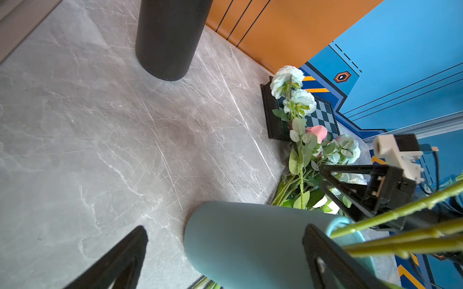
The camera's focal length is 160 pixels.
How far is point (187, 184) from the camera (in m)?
0.283
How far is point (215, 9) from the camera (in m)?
0.420
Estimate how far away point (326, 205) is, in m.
0.383
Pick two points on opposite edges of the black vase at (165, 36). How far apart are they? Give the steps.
Physical size: about 9.7 cm
Endpoints: (137, 33), (198, 41)
Size in pixels = sqrt((198 - 137)^2 + (41 - 33)^2) = 62 px
